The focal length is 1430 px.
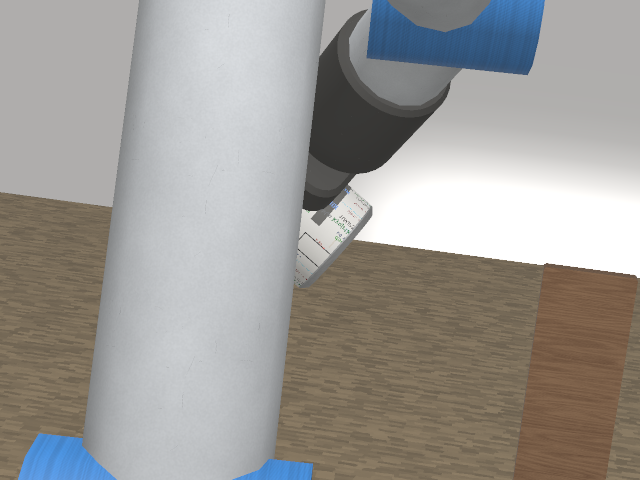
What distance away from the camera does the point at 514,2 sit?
2.354 ft

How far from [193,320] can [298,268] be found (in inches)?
20.22

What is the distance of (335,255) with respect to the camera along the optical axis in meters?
0.931

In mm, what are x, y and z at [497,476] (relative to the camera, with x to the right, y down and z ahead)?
(389, 518, 3131)

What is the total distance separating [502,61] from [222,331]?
35.6cm

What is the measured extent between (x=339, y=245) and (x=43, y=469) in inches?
20.31

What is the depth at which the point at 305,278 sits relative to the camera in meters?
0.942

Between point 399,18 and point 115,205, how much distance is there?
313mm

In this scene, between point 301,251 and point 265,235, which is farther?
point 301,251

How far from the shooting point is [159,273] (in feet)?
1.408

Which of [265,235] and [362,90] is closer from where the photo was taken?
[265,235]

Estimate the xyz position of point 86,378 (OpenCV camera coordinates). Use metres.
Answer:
(-0.564, 0.335, 3.452)

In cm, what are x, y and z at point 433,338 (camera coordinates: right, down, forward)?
(31.9, 27.7, 401.1)

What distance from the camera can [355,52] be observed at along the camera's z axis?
0.794 meters

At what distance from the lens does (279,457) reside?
311.3 centimetres

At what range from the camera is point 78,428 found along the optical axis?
3156 mm

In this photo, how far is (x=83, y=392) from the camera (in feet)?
11.034

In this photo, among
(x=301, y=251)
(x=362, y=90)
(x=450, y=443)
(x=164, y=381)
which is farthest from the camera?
(x=450, y=443)

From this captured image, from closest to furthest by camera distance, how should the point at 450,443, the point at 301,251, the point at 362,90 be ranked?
1. the point at 362,90
2. the point at 301,251
3. the point at 450,443

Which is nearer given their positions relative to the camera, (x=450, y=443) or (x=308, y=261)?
(x=308, y=261)

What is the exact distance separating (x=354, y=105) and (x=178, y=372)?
1.316 feet

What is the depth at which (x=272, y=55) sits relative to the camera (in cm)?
44.1

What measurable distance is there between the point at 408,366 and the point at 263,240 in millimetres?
3353
